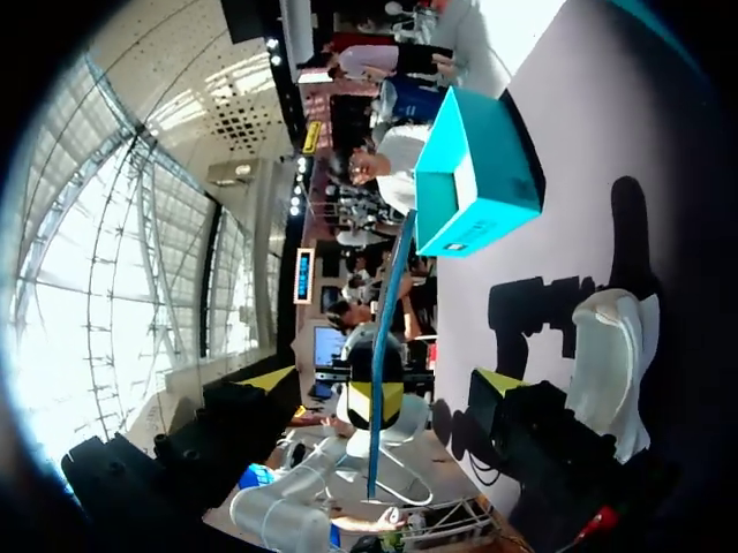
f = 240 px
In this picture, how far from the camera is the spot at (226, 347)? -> roughly 5.11 metres
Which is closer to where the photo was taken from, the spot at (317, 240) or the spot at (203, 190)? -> the spot at (203, 190)
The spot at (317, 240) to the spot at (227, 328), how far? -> roughly 3.53 metres
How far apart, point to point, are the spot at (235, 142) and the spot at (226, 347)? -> roughly 5.25 metres
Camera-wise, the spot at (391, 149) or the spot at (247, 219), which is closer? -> the spot at (391, 149)
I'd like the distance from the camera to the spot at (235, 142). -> roughly 4.51 metres
